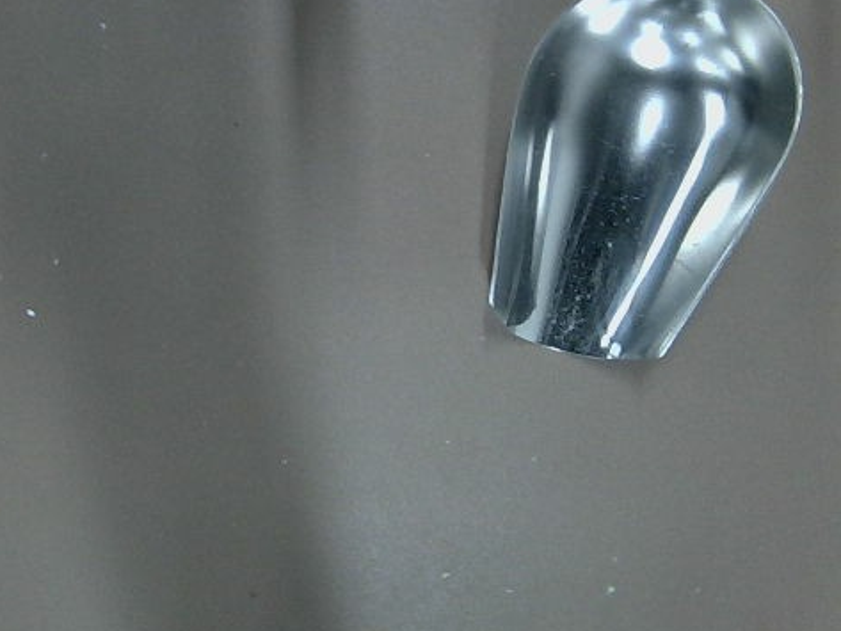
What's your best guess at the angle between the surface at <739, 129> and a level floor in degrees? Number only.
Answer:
15
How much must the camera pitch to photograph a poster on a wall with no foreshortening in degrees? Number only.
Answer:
80
